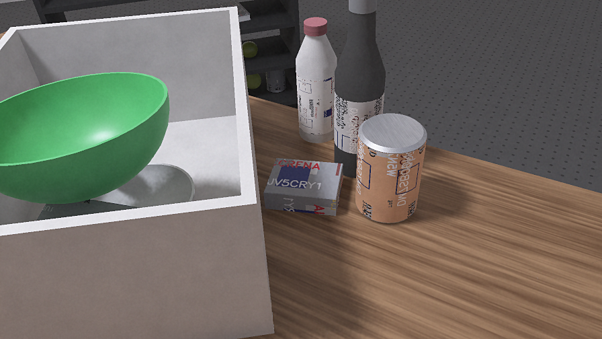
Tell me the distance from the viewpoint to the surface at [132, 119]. 51.5 cm
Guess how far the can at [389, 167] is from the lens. 50.7 cm
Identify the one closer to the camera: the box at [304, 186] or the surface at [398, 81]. the box at [304, 186]
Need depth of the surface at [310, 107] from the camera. 65.8 cm
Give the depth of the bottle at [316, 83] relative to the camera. 63.2 cm
